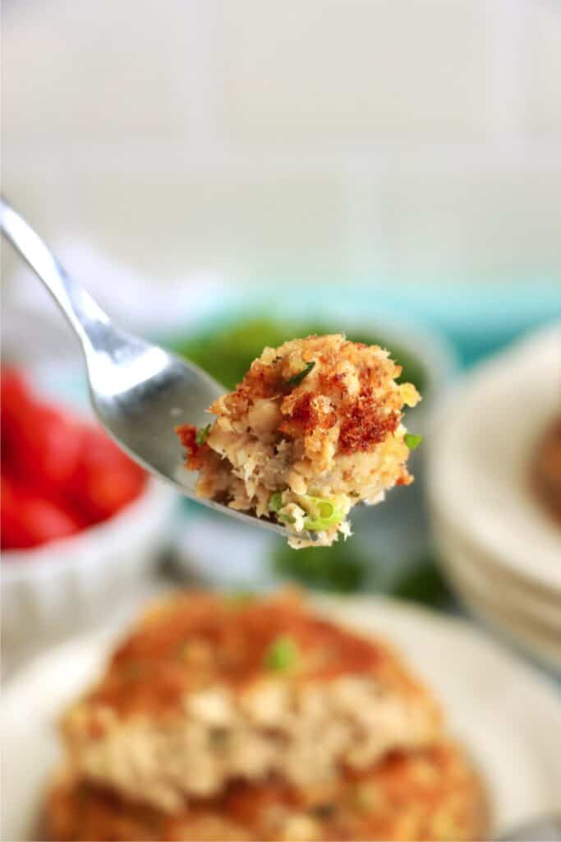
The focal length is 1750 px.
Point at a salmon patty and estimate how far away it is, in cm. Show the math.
Location: (241, 703)
Edge pixels: (62, 724), (422, 687)
Size in the image = √((422 - 62)² + (724 - 687)²) = 362 px
Physical size ≈ 8.0 cm
Distance from the camera = focal length · physical size / size in the image = 1750 · 8.0 / 362 = 38.7 cm
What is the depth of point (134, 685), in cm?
38.8
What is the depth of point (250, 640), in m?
0.397
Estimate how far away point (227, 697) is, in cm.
38.2
